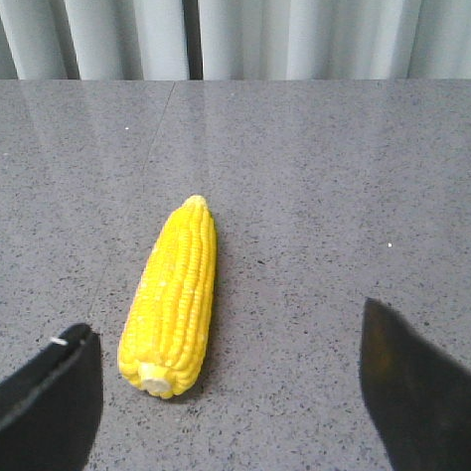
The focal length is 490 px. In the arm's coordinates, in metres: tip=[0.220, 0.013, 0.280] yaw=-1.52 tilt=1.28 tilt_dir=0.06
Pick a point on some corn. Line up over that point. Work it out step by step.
Corn: pixel (164, 337)
Where the gripper would land: below the picture
Offset right in the picture: about -0.047 m
Offset up in the picture: about 0.108 m
Picture right, in the arm's axes = (cos(yaw), sin(yaw)) = (cos(-1.52), sin(-1.52)) = (0.051, -0.999)
Picture up, in the arm's axes = (-sin(yaw), cos(yaw)) = (0.999, 0.051)
Move = offset right * picture right + offset up * picture up = -0.047 * (0.051, -0.999) + 0.108 * (0.999, 0.051) = (0.105, 0.052) m
New position = tip + move = (0.220, 0.013) + (0.105, 0.052) = (0.325, 0.065) m
Distance to move = sqrt(0.105^2 + 0.052^2) = 0.117 m
Lined up before the move (within 0.02 m)? 0.117 >= 0.02, so no
